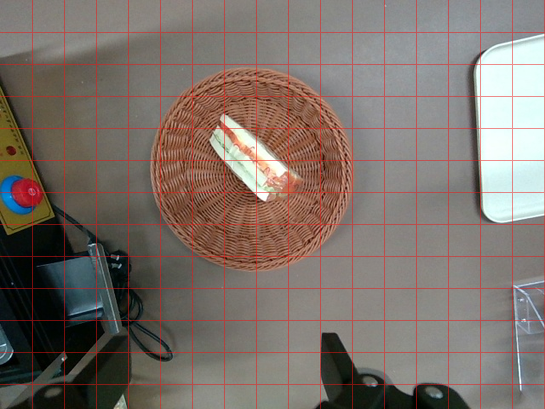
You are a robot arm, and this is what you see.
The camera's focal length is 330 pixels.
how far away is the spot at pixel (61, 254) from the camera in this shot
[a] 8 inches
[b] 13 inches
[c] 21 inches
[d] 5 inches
[c] 21 inches
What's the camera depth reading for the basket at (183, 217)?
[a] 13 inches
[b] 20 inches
[b] 20 inches
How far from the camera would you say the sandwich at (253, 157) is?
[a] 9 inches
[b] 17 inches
[b] 17 inches
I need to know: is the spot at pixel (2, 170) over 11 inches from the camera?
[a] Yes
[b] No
[a] Yes
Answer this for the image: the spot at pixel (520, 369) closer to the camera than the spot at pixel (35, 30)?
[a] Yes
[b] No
[b] No
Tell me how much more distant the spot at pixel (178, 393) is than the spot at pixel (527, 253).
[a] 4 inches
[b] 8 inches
[a] 4 inches
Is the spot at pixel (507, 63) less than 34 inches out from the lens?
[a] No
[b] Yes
[b] Yes
